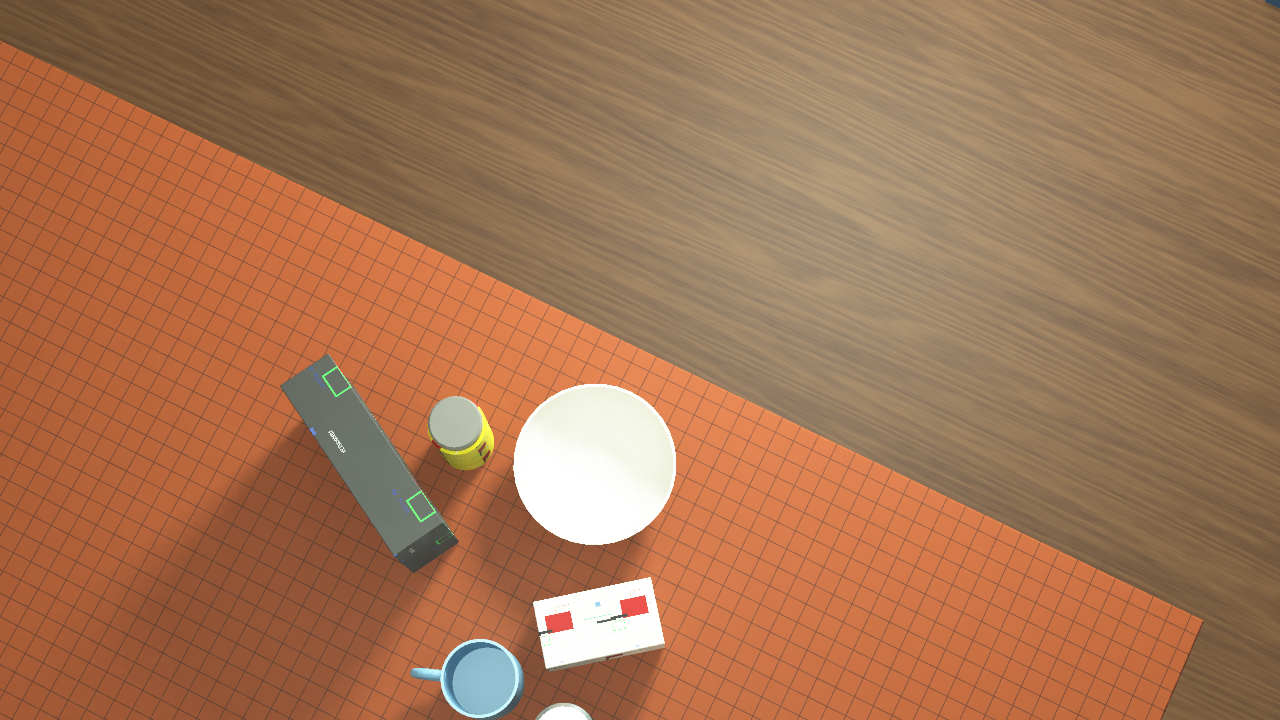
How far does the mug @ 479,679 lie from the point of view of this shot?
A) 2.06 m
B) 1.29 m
A) 2.06 m
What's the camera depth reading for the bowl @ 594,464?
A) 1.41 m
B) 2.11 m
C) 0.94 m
B) 2.11 m
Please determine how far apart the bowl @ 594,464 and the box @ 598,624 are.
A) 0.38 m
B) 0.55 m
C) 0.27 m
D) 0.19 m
D) 0.19 m
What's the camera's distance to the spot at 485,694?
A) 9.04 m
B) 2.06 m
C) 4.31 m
B) 2.06 m
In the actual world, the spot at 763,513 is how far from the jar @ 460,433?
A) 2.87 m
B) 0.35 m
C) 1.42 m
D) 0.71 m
B) 0.35 m
